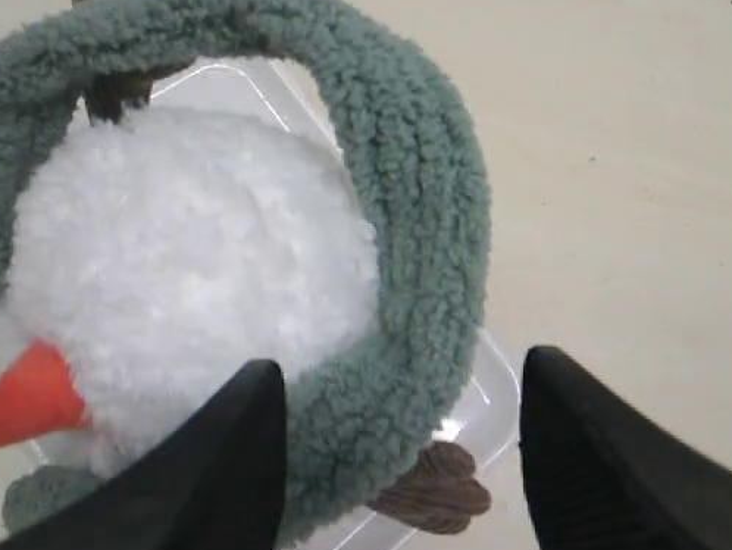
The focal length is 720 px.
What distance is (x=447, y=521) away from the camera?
0.237m

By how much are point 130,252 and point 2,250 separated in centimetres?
8.3

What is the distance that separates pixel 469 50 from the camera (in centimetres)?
41.2

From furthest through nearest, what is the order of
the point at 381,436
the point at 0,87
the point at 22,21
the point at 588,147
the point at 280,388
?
the point at 588,147
the point at 22,21
the point at 0,87
the point at 381,436
the point at 280,388

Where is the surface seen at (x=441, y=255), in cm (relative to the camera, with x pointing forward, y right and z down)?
(16.8, 1.8, -0.5)

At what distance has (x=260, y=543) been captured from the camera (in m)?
0.103

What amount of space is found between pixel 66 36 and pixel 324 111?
0.207 metres

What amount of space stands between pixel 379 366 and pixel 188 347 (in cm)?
4.3

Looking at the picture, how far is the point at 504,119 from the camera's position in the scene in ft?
1.333

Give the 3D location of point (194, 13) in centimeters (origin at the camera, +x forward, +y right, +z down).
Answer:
(17.2, -4.1, -6.2)

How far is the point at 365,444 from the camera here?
16.3 centimetres

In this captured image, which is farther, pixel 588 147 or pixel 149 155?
pixel 588 147

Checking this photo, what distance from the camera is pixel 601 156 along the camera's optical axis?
1.364 ft

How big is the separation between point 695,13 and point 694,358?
0.223 metres

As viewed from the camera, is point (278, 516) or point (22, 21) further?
point (22, 21)

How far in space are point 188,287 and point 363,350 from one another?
0.042m

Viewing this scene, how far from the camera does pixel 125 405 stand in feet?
0.542

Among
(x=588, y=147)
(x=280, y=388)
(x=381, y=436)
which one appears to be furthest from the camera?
(x=588, y=147)

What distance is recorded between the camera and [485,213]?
0.174 meters

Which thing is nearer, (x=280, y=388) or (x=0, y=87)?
(x=280, y=388)

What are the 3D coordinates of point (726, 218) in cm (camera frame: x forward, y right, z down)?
(42.6, 21.2, -3.3)

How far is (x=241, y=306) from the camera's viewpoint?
6.36 inches

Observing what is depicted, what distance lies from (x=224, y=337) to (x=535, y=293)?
0.255 meters
